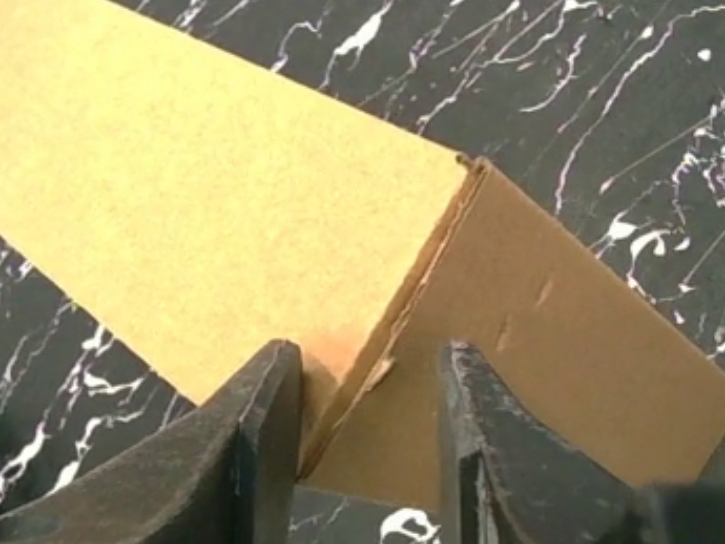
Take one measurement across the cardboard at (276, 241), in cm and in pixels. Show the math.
Actual span ≈ 6.0 cm
Opposite edges: (177, 387), (365, 113)
Span in pixels = √((365 − 177)² + (387 − 113)²) = 332 px
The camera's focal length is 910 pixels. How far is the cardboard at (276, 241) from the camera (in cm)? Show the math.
Depth = focal length × actual span ÷ span in pixels = 910 × 6.0 ÷ 332 = 16.4 cm
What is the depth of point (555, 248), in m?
0.174
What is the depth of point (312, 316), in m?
0.155
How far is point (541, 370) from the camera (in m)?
0.187
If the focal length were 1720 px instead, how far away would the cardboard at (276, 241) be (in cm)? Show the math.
Depth = focal length × actual span ÷ span in pixels = 1720 × 6.0 ÷ 332 = 31.1 cm
